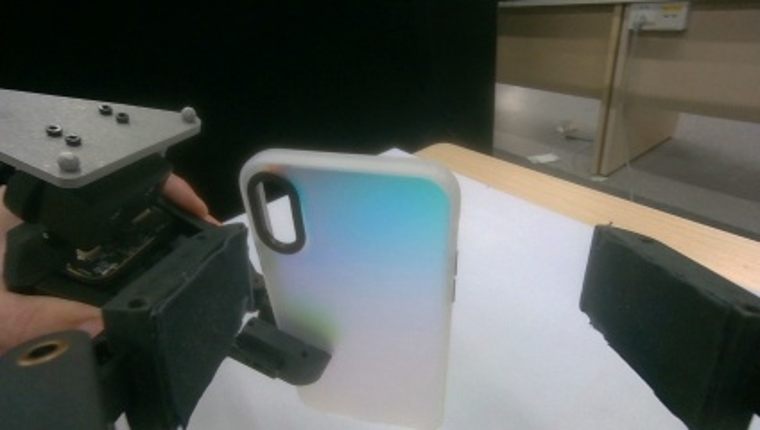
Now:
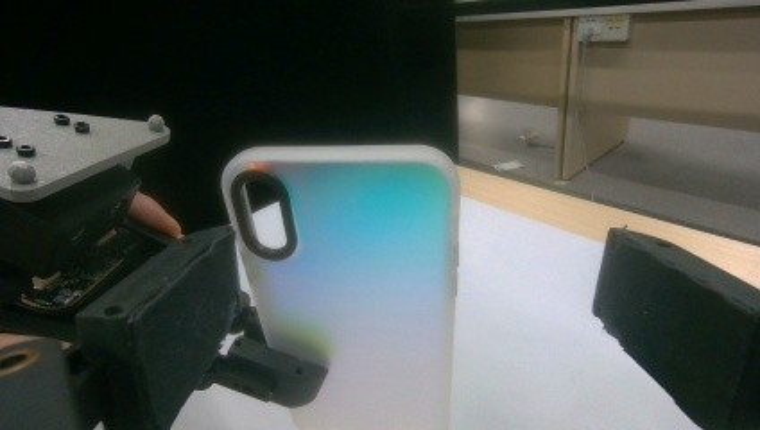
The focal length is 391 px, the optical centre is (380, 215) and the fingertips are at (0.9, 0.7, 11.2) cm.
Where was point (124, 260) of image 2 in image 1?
[156, 238]
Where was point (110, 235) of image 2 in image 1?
[145, 213]
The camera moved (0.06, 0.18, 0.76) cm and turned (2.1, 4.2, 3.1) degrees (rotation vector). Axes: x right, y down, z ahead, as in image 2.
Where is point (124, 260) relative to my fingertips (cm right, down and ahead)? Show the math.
In image 1: (156, 238)
Lens distortion: too large to triangulate
Estimated depth ≈ 16.0 cm
Right of the camera = (x - centre x) · depth / focal length = (124 - 380) · 16.0 / 391 = -10.5 cm
Down from the camera = (y - centre y) · depth / focal length = (260 - 215) · 16.0 / 391 = 1.8 cm
Offset = (right, down, depth) - fingertips = (-10.5, 1.8, 16.0) - (0.9, 0.7, 11.2) = (-11.4, 1.1, 4.8) cm
Would the fingertips close on that exact spot? no
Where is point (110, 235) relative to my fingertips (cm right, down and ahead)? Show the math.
In image 1: (145, 213)
Lens distortion: too large to triangulate
Estimated depth ≈ 16.2 cm
Right of the camera = (x - centre x) · depth / focal length = (110 - 380) · 16.2 / 391 = -11.2 cm
Down from the camera = (y - centre y) · depth / focal length = (235 - 215) · 16.2 / 391 = 0.8 cm
Offset = (right, down, depth) - fingertips = (-11.2, 0.8, 16.2) - (0.9, 0.7, 11.2) = (-12.1, 0.1, 5.0) cm
Would the fingertips close on that exact spot? no
